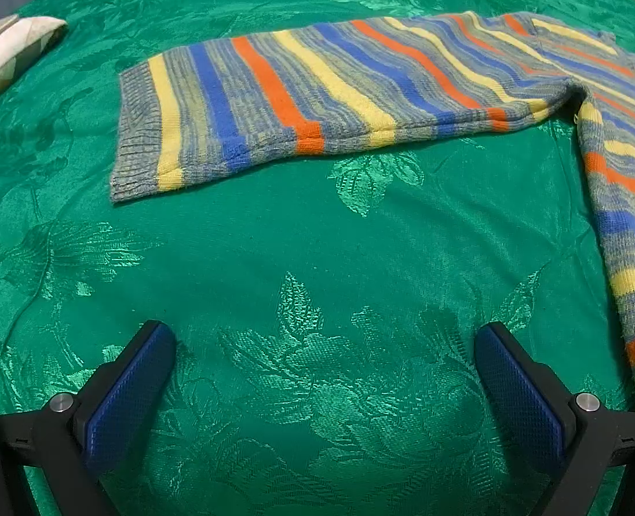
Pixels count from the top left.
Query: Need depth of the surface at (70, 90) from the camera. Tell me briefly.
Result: Maybe 0.187 metres.
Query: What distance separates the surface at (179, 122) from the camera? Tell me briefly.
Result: It's 0.146 metres away.
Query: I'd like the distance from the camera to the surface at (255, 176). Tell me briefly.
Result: The depth is 0.131 metres.
